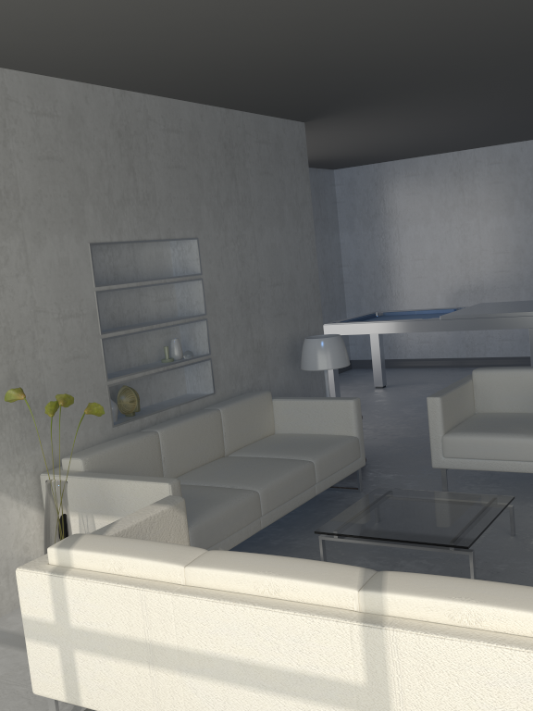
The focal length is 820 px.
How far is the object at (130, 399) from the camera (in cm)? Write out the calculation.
Opposite edges: (128, 386), (128, 416)
Physical span: about 17.5 cm
Apparent span = 416 - 386 = 30 px
Depth = focal length * physical span / apparent span = 820 * 17.5 / 30 = 478.3 cm
